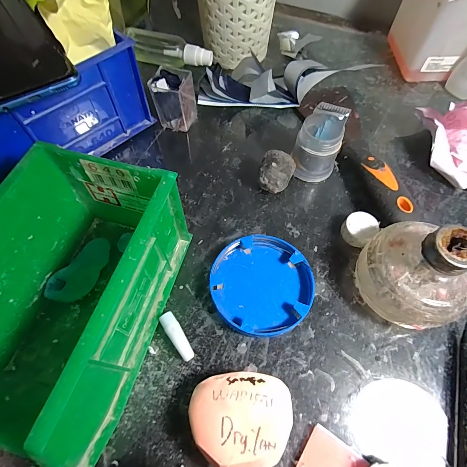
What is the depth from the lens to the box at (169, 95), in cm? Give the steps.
Edges: (167, 67), (177, 131)
True size across the line of sight ≈ 6.8 cm
Size in the image = √((177 − 167)² + (131 − 67)²) = 65 px
Focal length ≈ 290 px
Distance = focal length × true size ÷ size in the image = 290 × 6.8 ÷ 65 = 30.3 cm
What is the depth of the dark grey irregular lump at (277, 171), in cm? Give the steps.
Edges: (284, 152), (267, 191)
True size across the line of sight ≈ 4.1 cm
Size in the image = √((284 − 267)² + (191 − 152)²) = 43 px
Distance = focal length × true size ÷ size in the image = 290 × 4.1 ÷ 43 = 27.7 cm
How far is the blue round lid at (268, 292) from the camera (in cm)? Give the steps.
Edges: (209, 285), (314, 285)
True size across the line of sight ≈ 8.5 cm
Size in the image = 314 − 209 = 105 px
Distance = focal length × true size ÷ size in the image = 290 × 8.5 ÷ 105 = 23.5 cm
